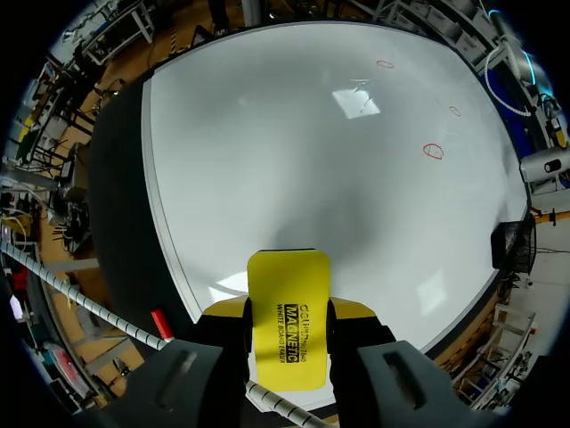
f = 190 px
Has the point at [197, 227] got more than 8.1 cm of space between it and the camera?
yes

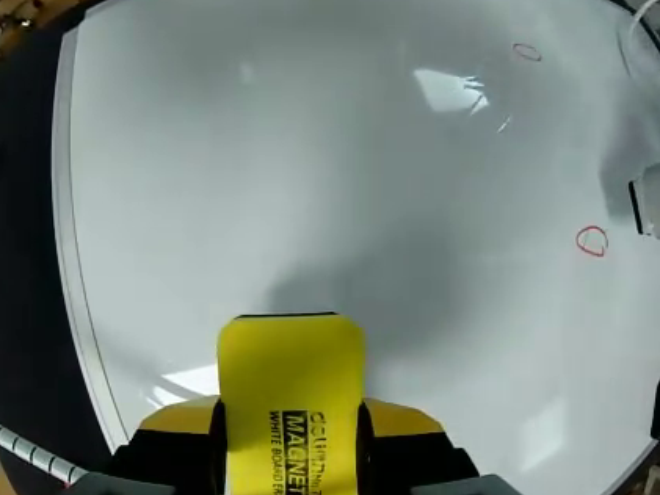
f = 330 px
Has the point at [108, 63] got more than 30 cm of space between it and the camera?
no

